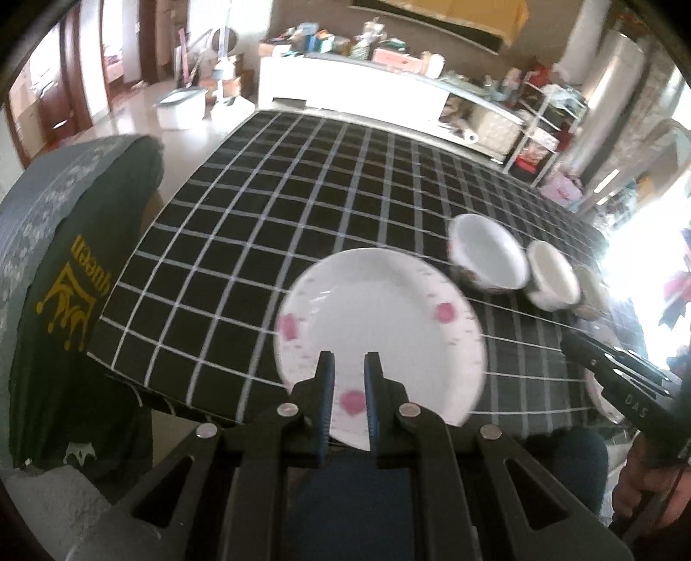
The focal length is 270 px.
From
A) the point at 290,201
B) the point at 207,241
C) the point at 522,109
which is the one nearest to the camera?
the point at 207,241

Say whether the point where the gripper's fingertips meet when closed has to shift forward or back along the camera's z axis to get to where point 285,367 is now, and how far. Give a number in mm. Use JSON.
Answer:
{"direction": "forward", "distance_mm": 62}

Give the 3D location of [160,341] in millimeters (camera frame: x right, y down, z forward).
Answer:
(-191, 53, 216)

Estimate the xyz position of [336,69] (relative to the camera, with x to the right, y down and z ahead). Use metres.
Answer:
(-0.077, -1.308, 1.175)

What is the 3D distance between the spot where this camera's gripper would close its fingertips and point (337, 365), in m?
0.105

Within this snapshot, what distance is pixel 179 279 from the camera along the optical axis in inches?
10.00

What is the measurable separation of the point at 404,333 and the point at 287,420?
0.674ft

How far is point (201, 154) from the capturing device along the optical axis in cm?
104.6

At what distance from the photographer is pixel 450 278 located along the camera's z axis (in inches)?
12.89

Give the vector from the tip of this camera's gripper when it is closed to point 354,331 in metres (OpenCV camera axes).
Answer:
(0.005, 0.006, 0.119)

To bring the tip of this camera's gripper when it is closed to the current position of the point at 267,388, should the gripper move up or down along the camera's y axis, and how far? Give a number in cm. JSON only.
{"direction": "down", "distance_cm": 5.5}

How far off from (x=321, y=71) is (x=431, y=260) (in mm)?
1557

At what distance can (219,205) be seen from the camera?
31.8 centimetres

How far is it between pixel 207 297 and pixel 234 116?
1560 mm

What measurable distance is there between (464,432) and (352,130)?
571 millimetres

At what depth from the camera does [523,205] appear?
495 millimetres

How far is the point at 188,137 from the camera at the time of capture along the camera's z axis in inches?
44.20

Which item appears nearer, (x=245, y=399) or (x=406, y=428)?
(x=406, y=428)

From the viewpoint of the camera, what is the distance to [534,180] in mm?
1559

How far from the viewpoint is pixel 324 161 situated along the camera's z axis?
40.8 centimetres

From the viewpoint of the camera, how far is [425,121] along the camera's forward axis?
4.714ft

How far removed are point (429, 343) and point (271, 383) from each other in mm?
162

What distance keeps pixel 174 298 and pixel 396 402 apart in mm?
260

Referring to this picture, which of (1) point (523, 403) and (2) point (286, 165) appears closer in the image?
(1) point (523, 403)

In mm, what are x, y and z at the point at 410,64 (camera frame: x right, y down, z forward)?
(357, -1315, 1105)

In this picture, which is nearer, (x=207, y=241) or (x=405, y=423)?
(x=405, y=423)

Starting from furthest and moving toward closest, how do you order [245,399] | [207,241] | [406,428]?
[207,241], [245,399], [406,428]
